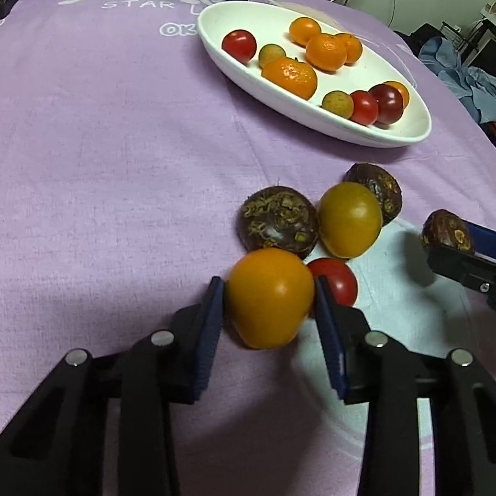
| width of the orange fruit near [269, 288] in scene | 3 centimetres |
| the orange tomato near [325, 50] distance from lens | 26 centimetres |
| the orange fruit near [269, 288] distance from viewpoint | 10 centimetres |
